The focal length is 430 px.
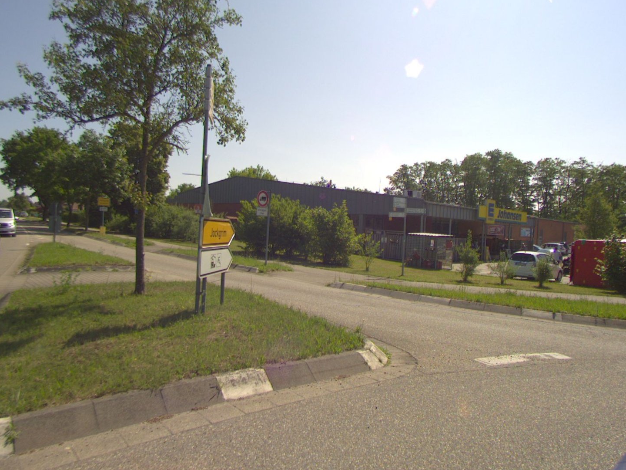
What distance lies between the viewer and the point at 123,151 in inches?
1500

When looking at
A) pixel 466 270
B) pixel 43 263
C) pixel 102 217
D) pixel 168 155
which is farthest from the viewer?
pixel 102 217

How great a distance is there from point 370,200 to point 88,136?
24558 millimetres

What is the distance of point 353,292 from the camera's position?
11322 millimetres

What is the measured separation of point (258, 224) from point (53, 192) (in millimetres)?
40796

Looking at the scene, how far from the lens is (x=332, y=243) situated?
71.0 feet

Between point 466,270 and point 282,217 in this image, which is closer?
point 466,270

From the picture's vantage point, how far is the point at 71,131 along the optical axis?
6963mm

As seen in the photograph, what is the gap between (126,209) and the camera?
150 feet

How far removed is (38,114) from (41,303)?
279 centimetres

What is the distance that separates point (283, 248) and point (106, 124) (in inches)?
688

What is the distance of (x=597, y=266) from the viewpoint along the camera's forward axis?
20.8 metres

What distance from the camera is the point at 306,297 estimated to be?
32.0 feet

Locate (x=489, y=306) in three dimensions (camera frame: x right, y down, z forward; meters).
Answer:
(4.06, 1.59, 10.06)

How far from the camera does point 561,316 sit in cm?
943

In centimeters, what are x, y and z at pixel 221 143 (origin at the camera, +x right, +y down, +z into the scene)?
(-181, -174, 846)

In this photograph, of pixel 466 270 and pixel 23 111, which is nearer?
pixel 23 111

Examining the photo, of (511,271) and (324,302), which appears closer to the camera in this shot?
(324,302)

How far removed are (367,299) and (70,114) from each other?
7015 mm

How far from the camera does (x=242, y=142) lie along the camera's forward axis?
8.13 metres

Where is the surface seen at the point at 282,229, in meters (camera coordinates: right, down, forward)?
(-1.69, -0.27, 23.45)

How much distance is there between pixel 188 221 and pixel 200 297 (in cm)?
2862

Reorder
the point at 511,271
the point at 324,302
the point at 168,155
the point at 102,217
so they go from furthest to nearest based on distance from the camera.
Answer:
1. the point at 102,217
2. the point at 168,155
3. the point at 511,271
4. the point at 324,302
